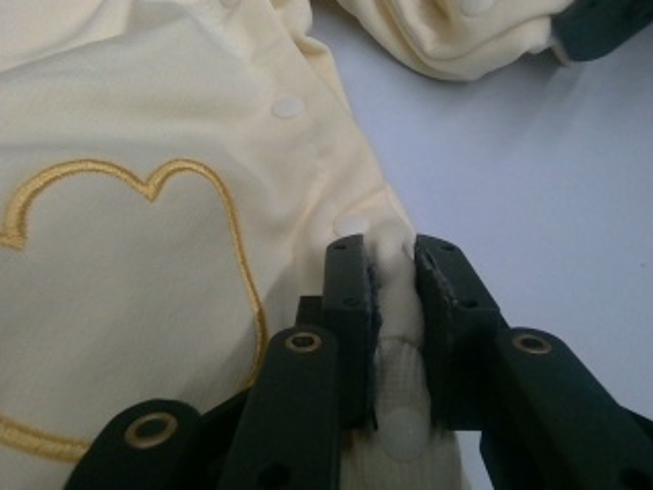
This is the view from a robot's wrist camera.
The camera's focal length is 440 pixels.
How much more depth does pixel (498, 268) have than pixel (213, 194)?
~1.4 inches

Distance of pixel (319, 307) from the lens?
~3.2 inches

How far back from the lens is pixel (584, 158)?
~6.2 inches

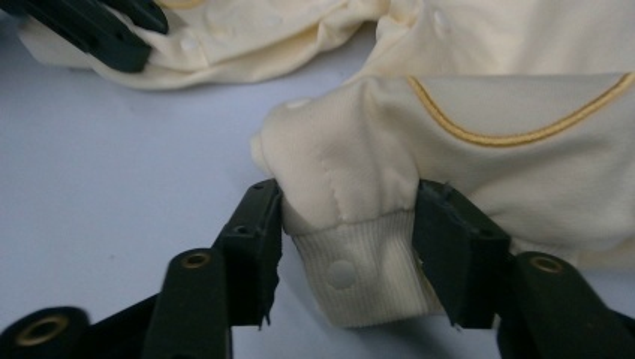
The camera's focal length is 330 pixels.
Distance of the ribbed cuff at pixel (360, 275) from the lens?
~3.6 inches

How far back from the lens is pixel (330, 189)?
~3.5 inches

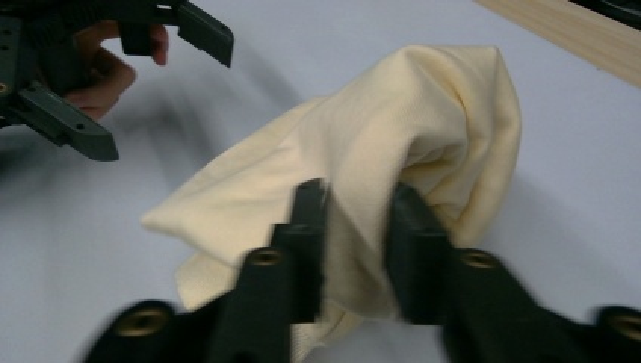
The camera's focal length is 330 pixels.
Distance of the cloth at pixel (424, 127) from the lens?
~3.2 inches

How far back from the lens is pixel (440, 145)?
~3.5 inches

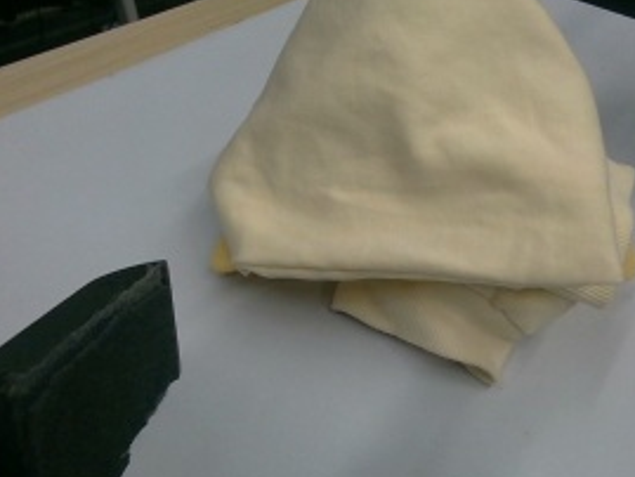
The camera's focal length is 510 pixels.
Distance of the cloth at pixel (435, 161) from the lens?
~7.4 inches

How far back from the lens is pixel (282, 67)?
~8.7 inches

